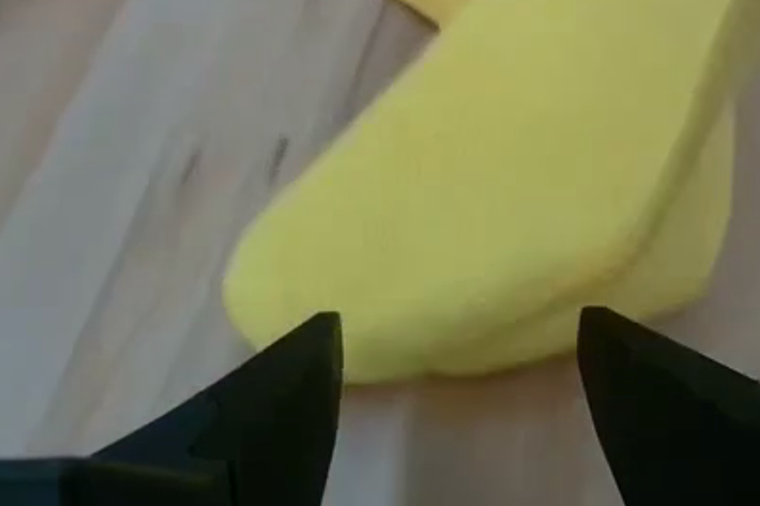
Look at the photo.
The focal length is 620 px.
Question for the scene: gripper goes 4 cm ahead in its facing direction — is the yellow towel at (484, 214) still beyond it? Write 1 for yes and 0 for no. -> 0
